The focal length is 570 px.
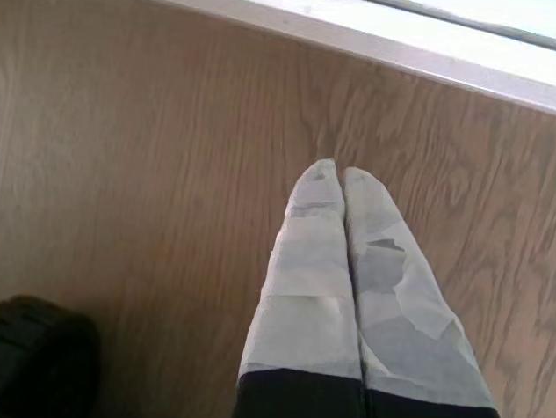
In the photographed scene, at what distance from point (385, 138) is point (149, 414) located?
30.6 cm

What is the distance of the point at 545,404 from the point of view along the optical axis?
40.4cm

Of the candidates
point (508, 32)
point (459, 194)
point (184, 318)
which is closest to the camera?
point (508, 32)

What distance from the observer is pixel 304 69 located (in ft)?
1.336

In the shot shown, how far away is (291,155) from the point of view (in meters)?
0.420

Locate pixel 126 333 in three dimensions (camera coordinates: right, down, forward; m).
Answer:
(-0.128, 0.105, 0.480)

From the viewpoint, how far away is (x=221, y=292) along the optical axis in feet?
1.482

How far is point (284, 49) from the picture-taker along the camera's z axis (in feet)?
1.337

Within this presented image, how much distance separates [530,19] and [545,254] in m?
0.164

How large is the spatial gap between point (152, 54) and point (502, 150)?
0.870 ft

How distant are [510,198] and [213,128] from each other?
22.0 cm

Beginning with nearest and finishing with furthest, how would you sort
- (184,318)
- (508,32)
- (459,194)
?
(508,32) → (459,194) → (184,318)

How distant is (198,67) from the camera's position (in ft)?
1.398

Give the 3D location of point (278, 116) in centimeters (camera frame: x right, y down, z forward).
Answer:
(0.0, -6.8, 41.8)

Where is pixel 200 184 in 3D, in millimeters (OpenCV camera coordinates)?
(-60, -19, 442)

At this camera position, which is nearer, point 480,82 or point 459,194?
point 480,82

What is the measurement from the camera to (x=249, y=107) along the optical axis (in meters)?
0.422

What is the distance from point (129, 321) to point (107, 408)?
88mm

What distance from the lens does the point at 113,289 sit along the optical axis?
47.6cm

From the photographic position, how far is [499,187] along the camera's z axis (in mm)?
388

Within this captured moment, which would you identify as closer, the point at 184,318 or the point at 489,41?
the point at 489,41

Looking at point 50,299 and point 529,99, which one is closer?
point 529,99

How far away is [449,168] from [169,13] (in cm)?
23.4
